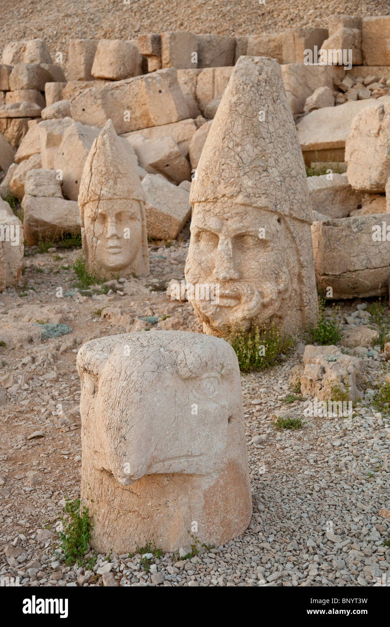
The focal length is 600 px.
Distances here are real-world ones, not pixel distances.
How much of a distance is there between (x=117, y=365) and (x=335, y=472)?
1.88 m

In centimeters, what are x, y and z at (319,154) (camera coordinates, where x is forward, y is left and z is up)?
(1339, -277, 352)

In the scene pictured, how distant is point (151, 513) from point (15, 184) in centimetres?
1251

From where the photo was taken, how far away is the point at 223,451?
3.17m

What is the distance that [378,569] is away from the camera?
307cm

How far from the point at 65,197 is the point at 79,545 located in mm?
10008

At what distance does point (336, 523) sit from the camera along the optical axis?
3.50m

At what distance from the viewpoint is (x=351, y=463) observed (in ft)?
13.7

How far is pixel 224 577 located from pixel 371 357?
3.31m

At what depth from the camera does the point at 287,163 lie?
575 cm

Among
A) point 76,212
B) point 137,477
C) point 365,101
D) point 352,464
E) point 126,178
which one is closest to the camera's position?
point 137,477

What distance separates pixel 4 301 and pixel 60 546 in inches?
210

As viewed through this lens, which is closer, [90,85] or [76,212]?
[76,212]

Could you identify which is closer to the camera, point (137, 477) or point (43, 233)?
point (137, 477)

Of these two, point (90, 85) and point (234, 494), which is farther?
point (90, 85)

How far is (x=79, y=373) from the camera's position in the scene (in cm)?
334

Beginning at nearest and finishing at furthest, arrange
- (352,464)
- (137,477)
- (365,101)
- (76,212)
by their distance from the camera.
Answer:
(137,477) → (352,464) → (76,212) → (365,101)

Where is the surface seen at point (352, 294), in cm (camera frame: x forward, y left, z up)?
(701, -183, 22)

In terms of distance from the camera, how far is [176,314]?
7.09 metres

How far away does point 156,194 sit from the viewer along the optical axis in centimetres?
1159

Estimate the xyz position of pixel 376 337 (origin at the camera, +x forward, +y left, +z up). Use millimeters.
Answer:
(6059, -1818, -237)

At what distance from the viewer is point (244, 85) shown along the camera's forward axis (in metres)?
5.68

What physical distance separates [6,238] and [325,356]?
527 centimetres
